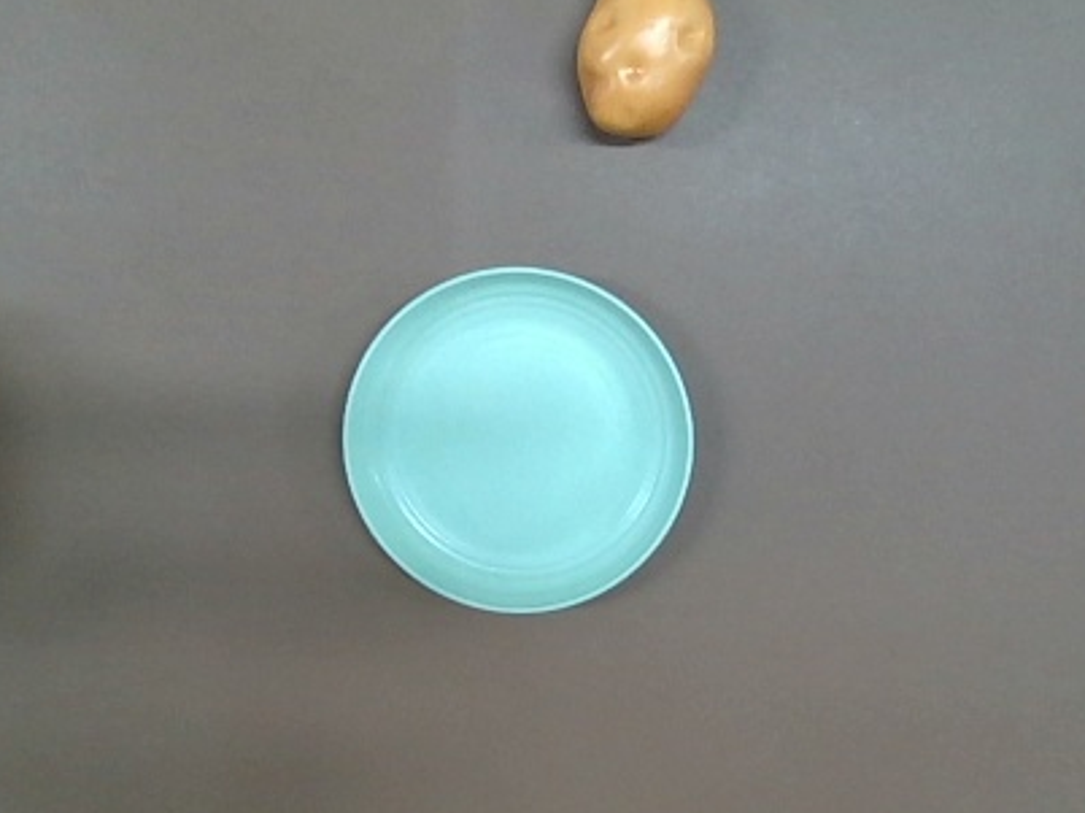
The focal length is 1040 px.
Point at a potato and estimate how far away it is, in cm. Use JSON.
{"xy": [649, 33], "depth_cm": 51.4}
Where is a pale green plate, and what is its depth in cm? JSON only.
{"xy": [516, 436], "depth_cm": 59.9}
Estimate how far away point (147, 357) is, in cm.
60.1
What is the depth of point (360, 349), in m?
0.599
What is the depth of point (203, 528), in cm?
62.3
